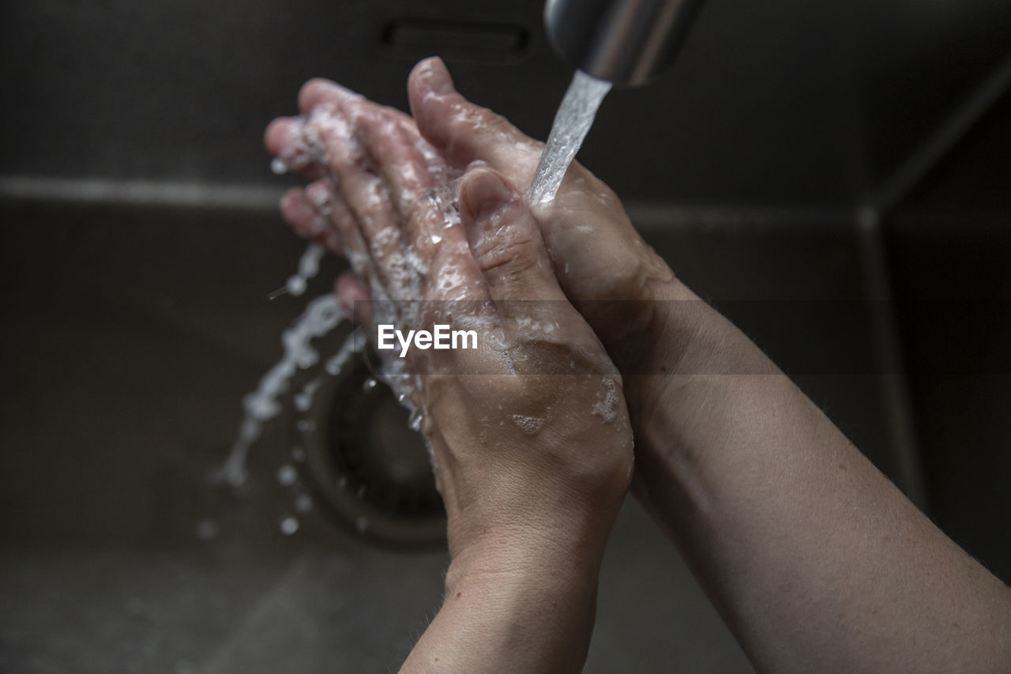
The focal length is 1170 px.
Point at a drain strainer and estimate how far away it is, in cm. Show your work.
Location: (370, 461)
Edges: (325, 379), (417, 544)
Span in pixels = sqrt((417 - 325)^2 + (544 - 379)^2) = 189 px
True span: about 10.0 cm
Distance = focal length * true span / span in pixels = 1170 * 10.0 / 189 = 61.9 cm
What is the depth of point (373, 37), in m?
0.584
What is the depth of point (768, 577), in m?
0.441
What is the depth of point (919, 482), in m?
0.634
